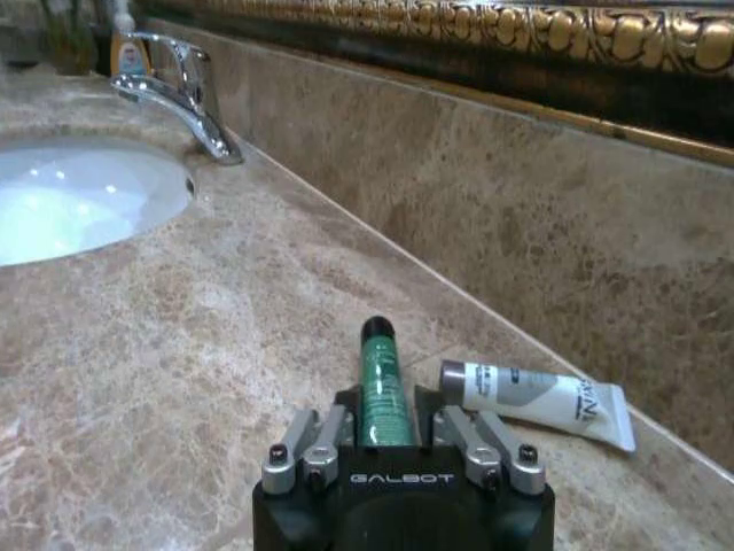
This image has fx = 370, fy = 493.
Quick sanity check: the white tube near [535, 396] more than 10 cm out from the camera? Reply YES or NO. YES.
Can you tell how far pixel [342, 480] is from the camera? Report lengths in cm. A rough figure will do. Around 13 cm.
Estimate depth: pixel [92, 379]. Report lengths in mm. Around 229 mm.
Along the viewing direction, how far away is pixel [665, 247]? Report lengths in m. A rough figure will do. Around 0.22 m.
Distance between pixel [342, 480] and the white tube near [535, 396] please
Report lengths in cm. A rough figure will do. Around 15 cm.
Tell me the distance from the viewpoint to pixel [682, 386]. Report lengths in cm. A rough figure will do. Around 22 cm.
